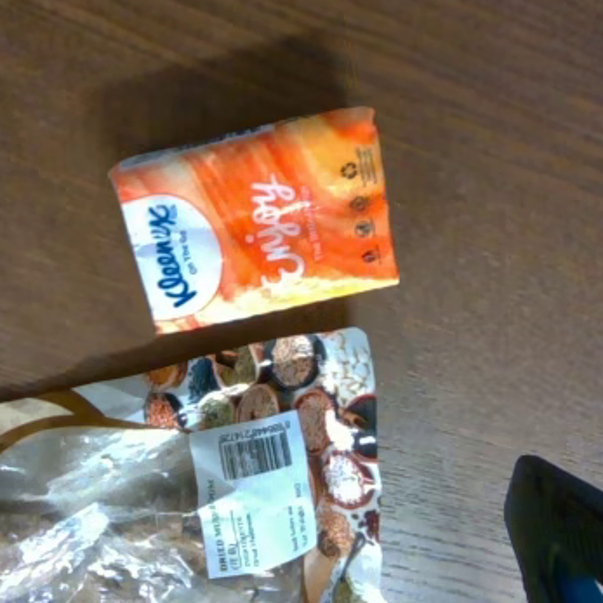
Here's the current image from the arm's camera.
The span of the small orange packet from edge to edge is 2.0 inches.
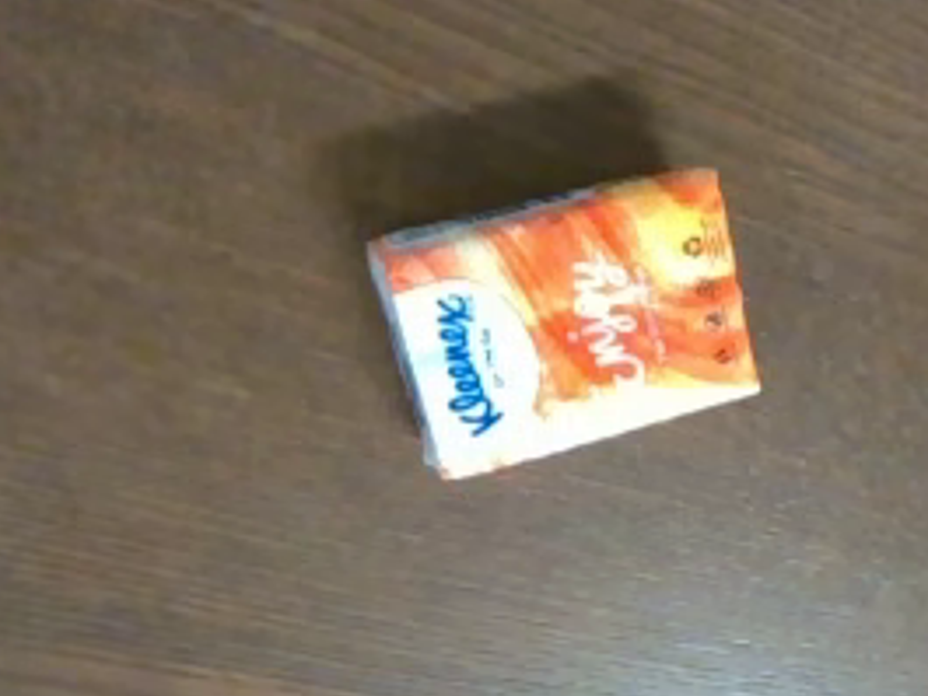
The span of the small orange Kleenex pack from edge to edge is 2.0 inches.
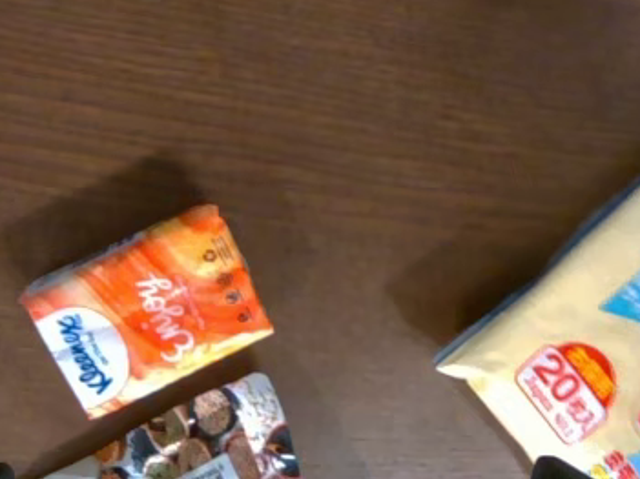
The span of the packet at x=144, y=310 from edge to edge is 2.0 inches.
